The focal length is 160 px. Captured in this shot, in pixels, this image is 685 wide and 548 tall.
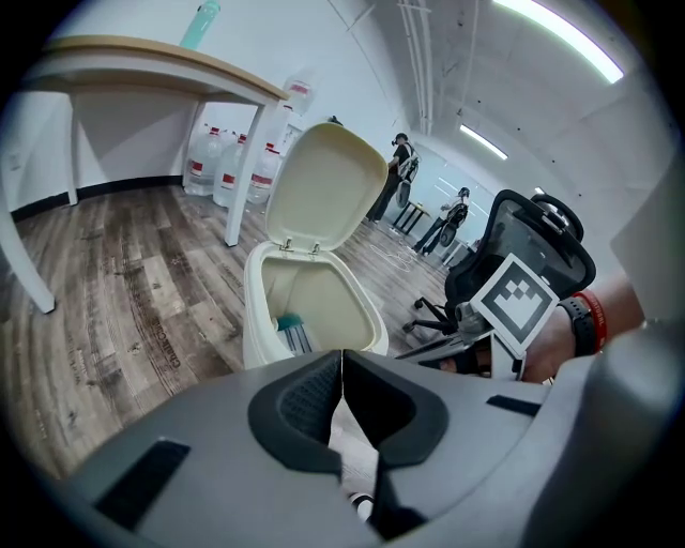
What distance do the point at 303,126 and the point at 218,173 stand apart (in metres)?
1.052

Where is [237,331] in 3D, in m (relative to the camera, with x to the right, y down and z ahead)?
(-0.399, 0.233, 0.535)

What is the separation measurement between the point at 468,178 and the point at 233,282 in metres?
6.396

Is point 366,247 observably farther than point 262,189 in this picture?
Yes

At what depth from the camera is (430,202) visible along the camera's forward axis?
15.666 ft

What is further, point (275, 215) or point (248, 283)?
point (275, 215)

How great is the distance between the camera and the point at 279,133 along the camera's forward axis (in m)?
1.277

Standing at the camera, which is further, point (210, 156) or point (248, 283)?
point (210, 156)

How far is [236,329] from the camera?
0.540m

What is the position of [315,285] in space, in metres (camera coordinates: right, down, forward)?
(-0.077, 0.043, 0.447)

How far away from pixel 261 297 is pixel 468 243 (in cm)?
576.4

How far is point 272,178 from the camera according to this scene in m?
1.378

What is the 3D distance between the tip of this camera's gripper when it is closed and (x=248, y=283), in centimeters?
20.0

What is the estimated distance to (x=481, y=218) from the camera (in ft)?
13.921

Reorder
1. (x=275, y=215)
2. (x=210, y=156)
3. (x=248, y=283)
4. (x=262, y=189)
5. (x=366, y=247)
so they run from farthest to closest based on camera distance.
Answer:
(x=366, y=247), (x=262, y=189), (x=210, y=156), (x=275, y=215), (x=248, y=283)

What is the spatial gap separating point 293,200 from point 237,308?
553 millimetres

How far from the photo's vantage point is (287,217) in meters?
0.306

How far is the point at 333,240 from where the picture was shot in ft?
1.263

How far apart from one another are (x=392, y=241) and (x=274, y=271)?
283.2cm

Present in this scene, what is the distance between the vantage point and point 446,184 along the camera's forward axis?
14.524ft

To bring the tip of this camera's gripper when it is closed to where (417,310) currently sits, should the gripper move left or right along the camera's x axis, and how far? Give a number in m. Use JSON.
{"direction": "right", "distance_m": 0.673}

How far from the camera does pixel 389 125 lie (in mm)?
3227

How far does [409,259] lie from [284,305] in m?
2.450

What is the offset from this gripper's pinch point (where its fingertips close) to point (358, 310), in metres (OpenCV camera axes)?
(0.025, 0.038, 0.245)

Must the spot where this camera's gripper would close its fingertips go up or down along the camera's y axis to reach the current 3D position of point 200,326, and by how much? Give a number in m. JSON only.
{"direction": "down", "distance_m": 0.154}

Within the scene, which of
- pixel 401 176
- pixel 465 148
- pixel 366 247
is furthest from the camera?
pixel 465 148

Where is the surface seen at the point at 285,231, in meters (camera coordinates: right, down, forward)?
(-0.119, -0.079, 0.322)
